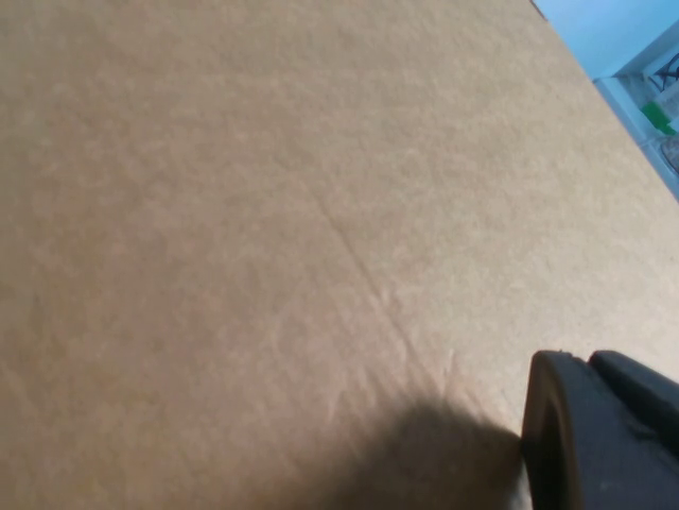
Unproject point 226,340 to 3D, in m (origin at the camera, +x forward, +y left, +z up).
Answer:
(0.104, 0.017, -0.012)

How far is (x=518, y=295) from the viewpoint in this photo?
14.9 centimetres

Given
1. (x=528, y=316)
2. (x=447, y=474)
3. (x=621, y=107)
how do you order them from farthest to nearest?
(x=621, y=107)
(x=528, y=316)
(x=447, y=474)

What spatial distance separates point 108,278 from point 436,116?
0.101m

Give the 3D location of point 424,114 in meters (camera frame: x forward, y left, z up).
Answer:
(0.165, -0.024, 0.038)

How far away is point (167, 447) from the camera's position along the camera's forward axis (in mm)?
91

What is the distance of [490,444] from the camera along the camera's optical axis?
12.0cm

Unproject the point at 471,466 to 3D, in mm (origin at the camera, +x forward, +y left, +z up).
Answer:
(115, -25, -36)

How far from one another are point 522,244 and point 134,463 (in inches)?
4.23

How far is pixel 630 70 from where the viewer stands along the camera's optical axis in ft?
4.200

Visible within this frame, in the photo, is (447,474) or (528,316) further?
(528,316)

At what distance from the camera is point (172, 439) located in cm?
9.2

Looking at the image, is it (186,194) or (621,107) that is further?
(621,107)

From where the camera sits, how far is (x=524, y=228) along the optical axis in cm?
16.3

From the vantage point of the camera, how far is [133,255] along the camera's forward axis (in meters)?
0.102

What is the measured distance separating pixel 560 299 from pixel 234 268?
3.38 inches

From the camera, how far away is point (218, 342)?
10.3cm

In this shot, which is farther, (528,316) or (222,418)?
(528,316)

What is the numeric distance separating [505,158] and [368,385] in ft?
0.290

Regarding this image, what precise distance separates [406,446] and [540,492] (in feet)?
0.075

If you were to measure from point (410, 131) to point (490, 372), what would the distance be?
62 mm

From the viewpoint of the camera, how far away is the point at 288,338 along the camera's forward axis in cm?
11.0

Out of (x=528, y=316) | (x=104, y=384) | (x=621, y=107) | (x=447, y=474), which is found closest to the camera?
(x=104, y=384)
